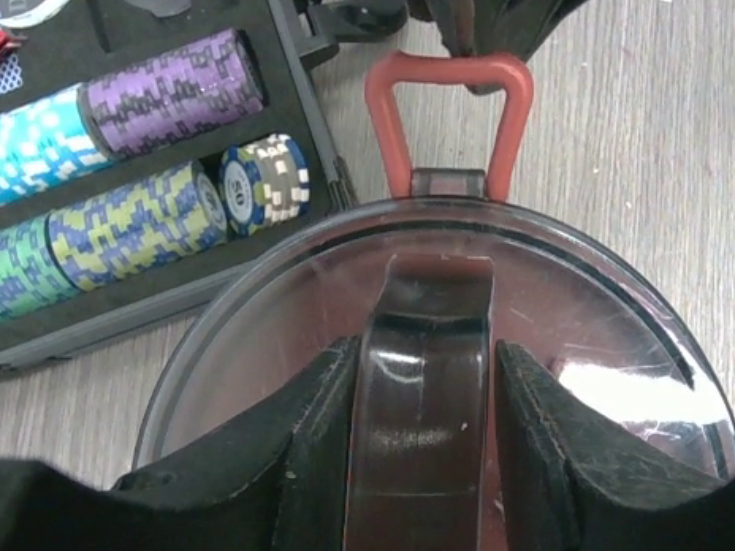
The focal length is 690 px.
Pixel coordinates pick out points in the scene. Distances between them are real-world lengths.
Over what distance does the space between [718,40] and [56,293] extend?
0.338m

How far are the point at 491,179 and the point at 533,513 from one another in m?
0.094

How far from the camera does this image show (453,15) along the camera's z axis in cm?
13.5

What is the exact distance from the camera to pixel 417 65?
152 millimetres

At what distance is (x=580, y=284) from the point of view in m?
0.153

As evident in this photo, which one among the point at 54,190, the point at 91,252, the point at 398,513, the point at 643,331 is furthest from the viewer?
the point at 54,190

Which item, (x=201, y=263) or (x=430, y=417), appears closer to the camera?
(x=430, y=417)

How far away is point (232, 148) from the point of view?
0.310m

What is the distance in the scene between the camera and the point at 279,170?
0.298 metres

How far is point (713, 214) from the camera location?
1.049ft

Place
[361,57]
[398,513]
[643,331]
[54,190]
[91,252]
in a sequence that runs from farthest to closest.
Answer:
[361,57], [54,190], [91,252], [643,331], [398,513]

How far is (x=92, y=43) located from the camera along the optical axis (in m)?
0.330

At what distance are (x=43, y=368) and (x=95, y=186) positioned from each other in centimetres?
10.7

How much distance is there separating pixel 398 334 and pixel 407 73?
0.062 meters

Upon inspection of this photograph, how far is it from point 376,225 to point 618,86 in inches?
9.08

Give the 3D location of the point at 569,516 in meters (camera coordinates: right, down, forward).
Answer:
(0.021, 0.025, 0.069)

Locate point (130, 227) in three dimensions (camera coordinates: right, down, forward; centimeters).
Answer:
(-9.8, -2.0, 29.9)

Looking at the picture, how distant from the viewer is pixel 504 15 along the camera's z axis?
0.473ft

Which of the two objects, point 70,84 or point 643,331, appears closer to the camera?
point 643,331

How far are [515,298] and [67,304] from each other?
0.233 m

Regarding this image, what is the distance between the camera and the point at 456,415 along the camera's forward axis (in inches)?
4.76

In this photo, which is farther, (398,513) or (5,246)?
(5,246)

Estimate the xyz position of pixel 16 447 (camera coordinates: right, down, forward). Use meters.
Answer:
(-0.178, 0.088, 0.368)
